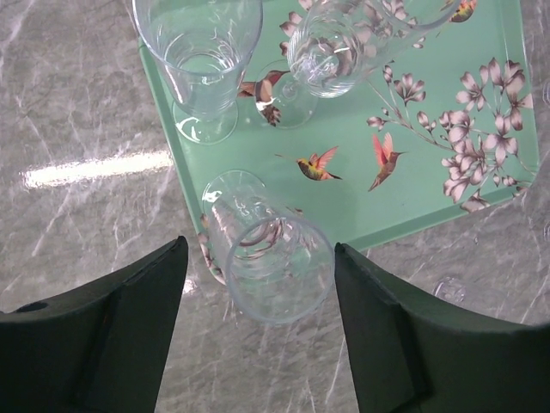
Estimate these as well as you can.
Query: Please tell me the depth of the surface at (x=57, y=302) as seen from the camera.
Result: 3.2 in
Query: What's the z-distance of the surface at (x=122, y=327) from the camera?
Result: 3.5 in
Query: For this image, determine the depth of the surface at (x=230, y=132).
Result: 14.4 in
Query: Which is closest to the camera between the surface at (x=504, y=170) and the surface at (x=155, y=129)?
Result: the surface at (x=155, y=129)
